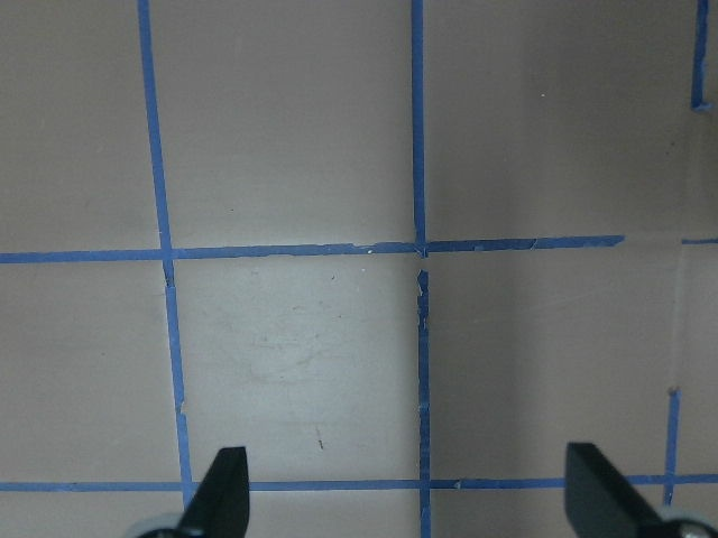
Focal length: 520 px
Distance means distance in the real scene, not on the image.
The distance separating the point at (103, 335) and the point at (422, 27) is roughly forty-one centimetres.
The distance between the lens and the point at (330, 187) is forty-seven centimetres.
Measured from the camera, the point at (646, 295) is forty-eight centimetres away.
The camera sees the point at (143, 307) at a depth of fifty centimetres.
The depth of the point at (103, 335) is fifty centimetres.
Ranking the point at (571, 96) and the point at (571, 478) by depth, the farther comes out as the point at (571, 96).
